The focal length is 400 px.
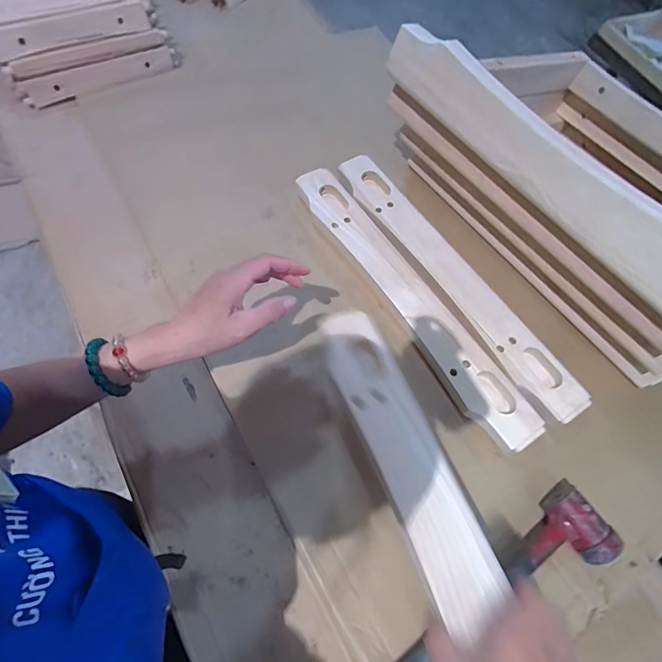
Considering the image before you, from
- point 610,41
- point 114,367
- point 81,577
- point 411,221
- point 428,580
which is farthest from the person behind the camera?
point 610,41

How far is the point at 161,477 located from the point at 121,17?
0.78 metres

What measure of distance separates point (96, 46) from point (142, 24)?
91 mm

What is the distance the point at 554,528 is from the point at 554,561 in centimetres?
3.5

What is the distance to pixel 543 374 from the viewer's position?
500 mm

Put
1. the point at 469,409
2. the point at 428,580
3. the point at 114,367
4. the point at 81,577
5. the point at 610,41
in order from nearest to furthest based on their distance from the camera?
the point at 81,577 < the point at 428,580 < the point at 114,367 < the point at 469,409 < the point at 610,41

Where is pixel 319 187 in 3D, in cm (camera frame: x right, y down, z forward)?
(-1.8, -22.5, 62.4)

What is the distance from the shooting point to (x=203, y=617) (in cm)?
38.6

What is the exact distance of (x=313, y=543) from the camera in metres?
0.42

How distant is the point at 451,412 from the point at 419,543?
205 millimetres

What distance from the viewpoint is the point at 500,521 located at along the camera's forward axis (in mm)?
446

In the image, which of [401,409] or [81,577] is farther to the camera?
[401,409]

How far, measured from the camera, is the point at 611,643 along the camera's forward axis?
19.12 inches

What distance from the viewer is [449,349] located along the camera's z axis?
50.8 centimetres

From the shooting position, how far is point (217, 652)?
0.38 meters

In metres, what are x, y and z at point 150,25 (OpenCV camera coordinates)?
(-0.326, -0.551, 0.716)

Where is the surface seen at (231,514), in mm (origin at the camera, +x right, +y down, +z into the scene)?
(-108, 200, 431)

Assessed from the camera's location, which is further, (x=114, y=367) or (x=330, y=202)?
(x=330, y=202)

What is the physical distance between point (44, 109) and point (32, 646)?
843 millimetres

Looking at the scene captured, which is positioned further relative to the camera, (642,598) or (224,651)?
(642,598)

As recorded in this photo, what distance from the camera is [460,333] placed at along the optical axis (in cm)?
52.5

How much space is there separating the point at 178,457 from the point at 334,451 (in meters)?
0.18

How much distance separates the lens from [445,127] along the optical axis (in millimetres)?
518
